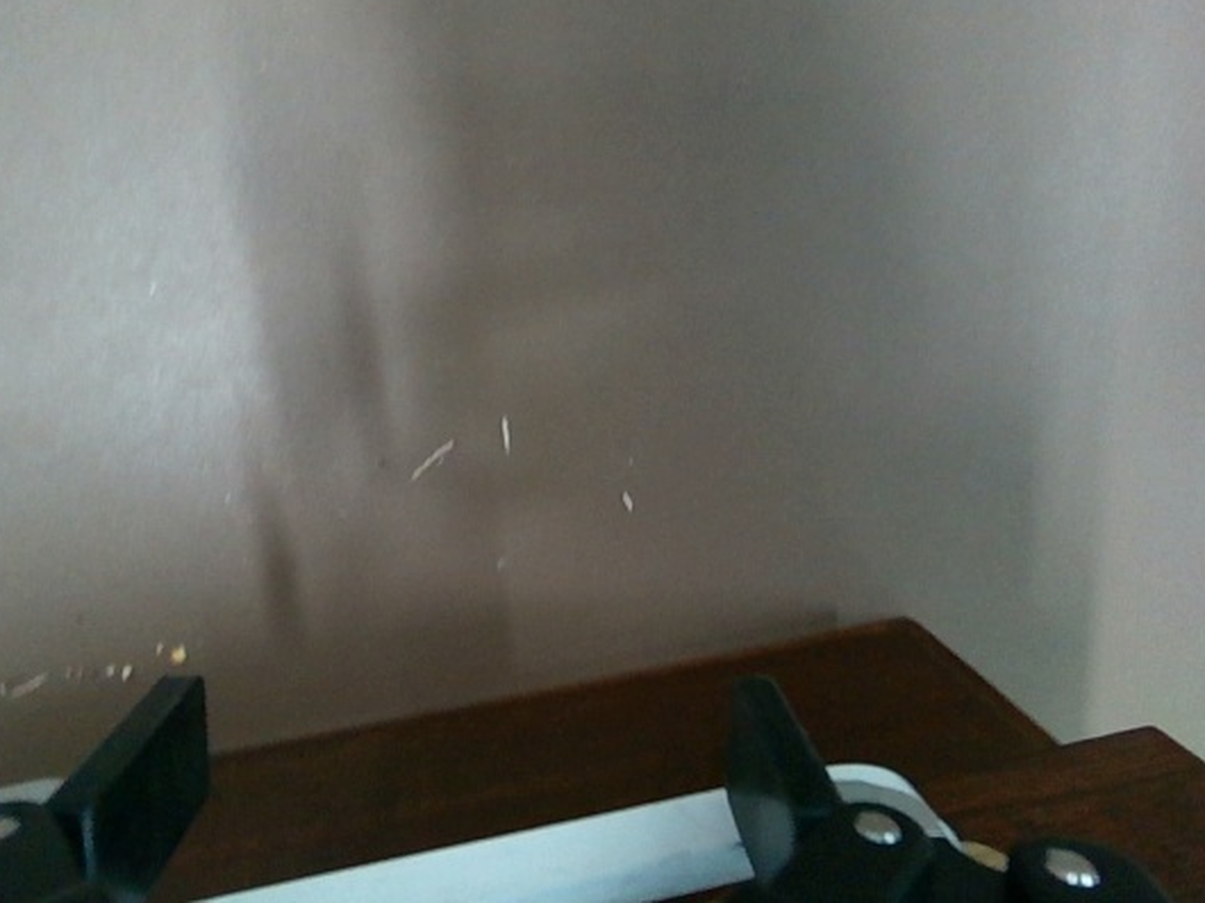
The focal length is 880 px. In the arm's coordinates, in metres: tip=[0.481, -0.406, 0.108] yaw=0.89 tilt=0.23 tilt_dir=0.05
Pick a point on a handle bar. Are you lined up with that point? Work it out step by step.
Handle bar: pixel (537, 865)
Where the gripper would land: (431, 475)
Gap right in the picture ≈ 0.014 m
Gap up in the picture ≈ -0.046 m
Picture right, in the arm's axes = (cos(yaw), sin(yaw)) = (cos(0.89), sin(0.89)) = (0.629, 0.777)
Picture up, in the arm's axes = (-sin(yaw), cos(yaw)) = (-0.777, 0.629)
Move = gap right * picture right + gap up * picture up = 0.014 * (0.629, 0.777) + (-0.046) * (-0.777, 0.629) = (0.045, -0.018) m
Goal = tip + move = (0.481, -0.406) + (0.045, -0.018) = (0.526, -0.424) m
Distance to move = sqrt(0.045^2 + (-0.018)^2) = 0.048 m
Lined up (within 0.02 m)? 0.048 >= 0.02, so no
